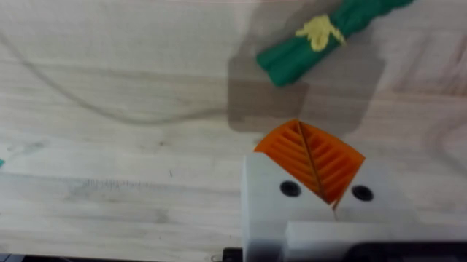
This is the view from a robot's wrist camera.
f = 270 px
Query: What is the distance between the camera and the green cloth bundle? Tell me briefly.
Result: 16.7 cm.
